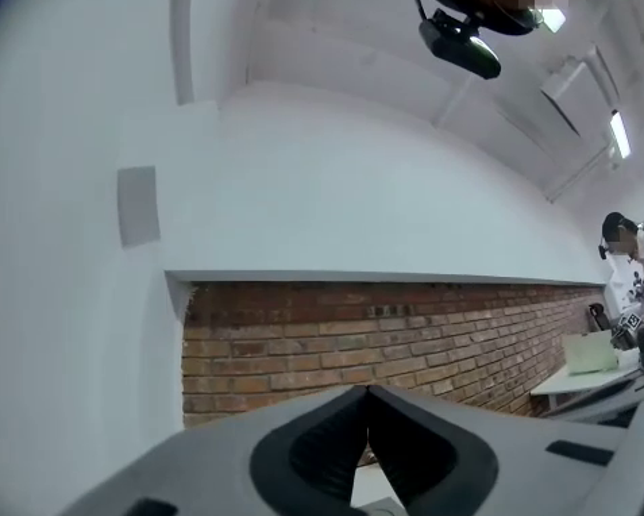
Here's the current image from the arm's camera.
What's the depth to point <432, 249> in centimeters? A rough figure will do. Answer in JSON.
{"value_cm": 80}
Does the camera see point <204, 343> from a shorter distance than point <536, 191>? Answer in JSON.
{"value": true}
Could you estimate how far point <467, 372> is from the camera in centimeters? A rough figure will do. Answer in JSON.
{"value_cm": 67}
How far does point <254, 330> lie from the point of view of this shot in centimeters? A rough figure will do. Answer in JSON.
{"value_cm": 68}
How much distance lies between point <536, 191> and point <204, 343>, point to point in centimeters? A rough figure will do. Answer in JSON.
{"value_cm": 386}
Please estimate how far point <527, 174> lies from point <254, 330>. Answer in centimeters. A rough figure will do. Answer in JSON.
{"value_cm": 382}
